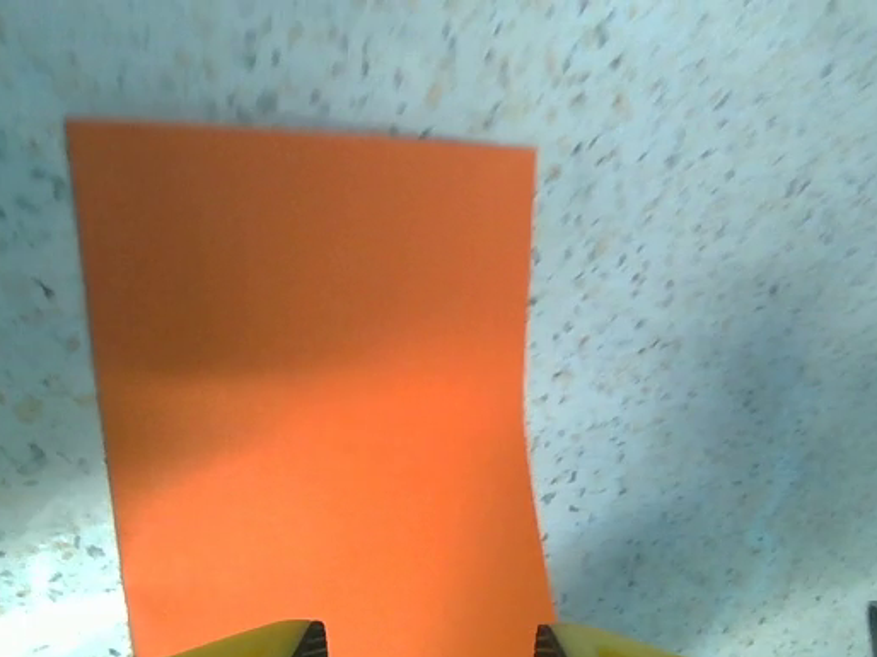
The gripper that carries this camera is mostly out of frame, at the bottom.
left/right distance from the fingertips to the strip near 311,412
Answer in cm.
2.4 cm to the left.
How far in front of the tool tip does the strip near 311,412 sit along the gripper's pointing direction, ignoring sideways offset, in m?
0.050 m.
